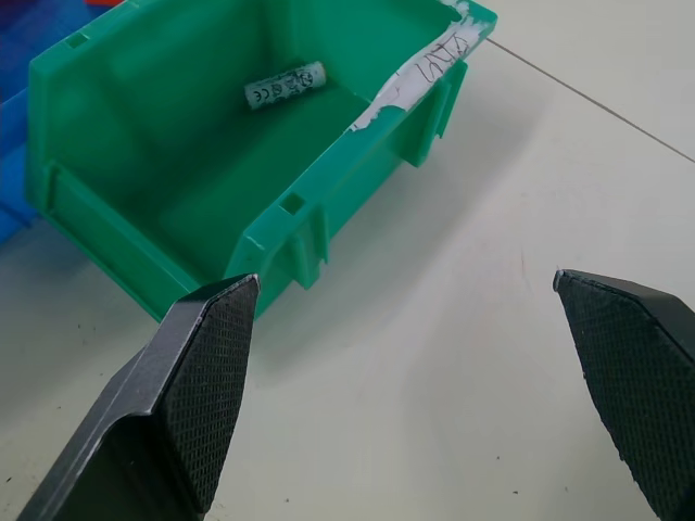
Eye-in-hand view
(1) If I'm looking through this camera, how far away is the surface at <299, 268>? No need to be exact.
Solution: roughly 7 in
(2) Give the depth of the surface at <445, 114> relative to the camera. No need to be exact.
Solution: roughly 9 in
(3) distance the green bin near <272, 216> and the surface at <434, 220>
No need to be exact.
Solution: roughly 4 in
